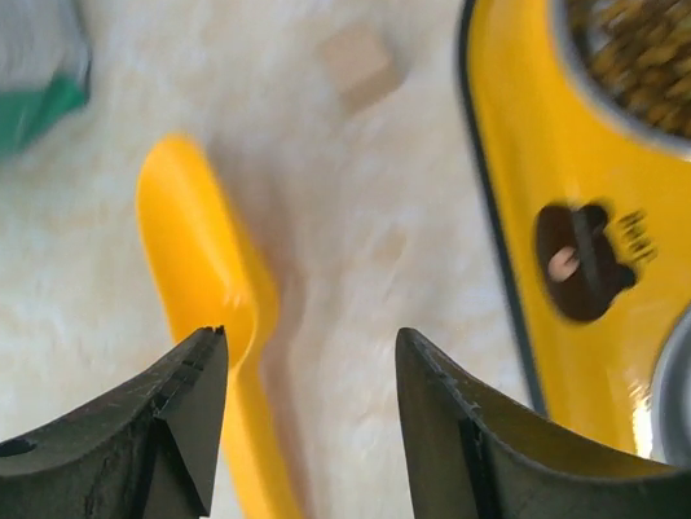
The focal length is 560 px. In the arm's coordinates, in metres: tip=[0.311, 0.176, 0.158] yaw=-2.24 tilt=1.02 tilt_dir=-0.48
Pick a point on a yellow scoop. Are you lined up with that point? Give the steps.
Yellow scoop: at (214, 280)
Where the gripper would land, going straight down: (397, 334)
Gap right in the image ≈ -0.087 m
Gap up in the image ≈ 0.027 m
Image right, in the arm's axes = (cos(yaw), sin(yaw)) = (cos(-2.24), sin(-2.24)) = (-0.620, -0.784)
Image up, in the arm's axes = (-sin(yaw), cos(yaw)) = (0.784, -0.620)
Move = gap right · image right + gap up · image up = -0.087 · (-0.620, -0.784) + 0.027 · (0.784, -0.620) = (0.075, 0.051) m
New position = tip + move = (0.311, 0.176) + (0.075, 0.051) = (0.386, 0.227) m
Distance to move = √(0.075² + 0.051²) = 0.091 m
Lined up (within 0.02 m)? 0.091 ≥ 0.02, so no
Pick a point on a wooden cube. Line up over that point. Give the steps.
Wooden cube: at (361, 69)
Where the gripper would land, going straight down: (397, 334)
Gap right in the image ≈ -0.010 m
Gap up in the image ≈ 0.129 m
Image right, in the arm's axes = (cos(yaw), sin(yaw)) = (cos(-2.24), sin(-2.24)) = (-0.620, -0.784)
Image up, in the arm's axes = (-sin(yaw), cos(yaw)) = (0.784, -0.620)
Move = gap right · image right + gap up · image up = -0.010 · (-0.620, -0.784) + 0.129 · (0.784, -0.620) = (0.107, -0.072) m
New position = tip + move = (0.311, 0.176) + (0.107, -0.072) = (0.418, 0.104) m
Distance to move = √(0.107² + (-0.072)²) = 0.129 m
Lined up already (within 0.02 m)? 0.129 ≥ 0.02, so no
